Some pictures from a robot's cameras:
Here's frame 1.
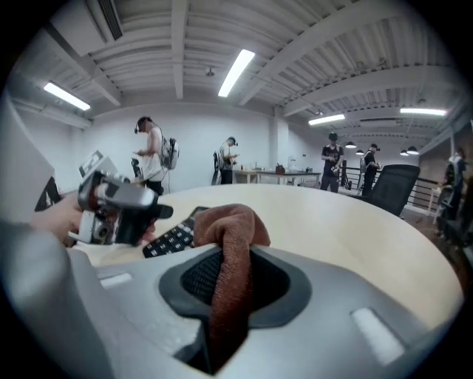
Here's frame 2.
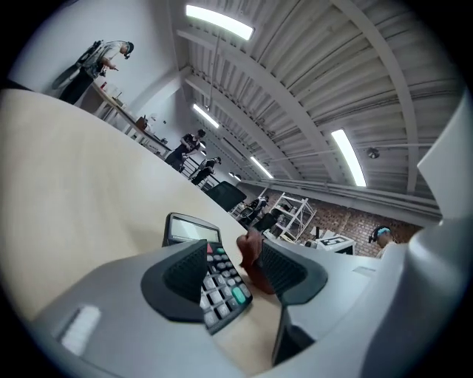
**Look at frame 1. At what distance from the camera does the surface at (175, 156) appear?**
5.1 feet.

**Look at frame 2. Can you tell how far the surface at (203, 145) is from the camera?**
15.5 feet.

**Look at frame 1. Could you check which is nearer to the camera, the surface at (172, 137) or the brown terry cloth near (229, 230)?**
The brown terry cloth near (229, 230).

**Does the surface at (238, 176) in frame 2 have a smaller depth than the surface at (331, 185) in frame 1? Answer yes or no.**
No.

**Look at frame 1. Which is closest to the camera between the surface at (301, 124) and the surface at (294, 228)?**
The surface at (294, 228).

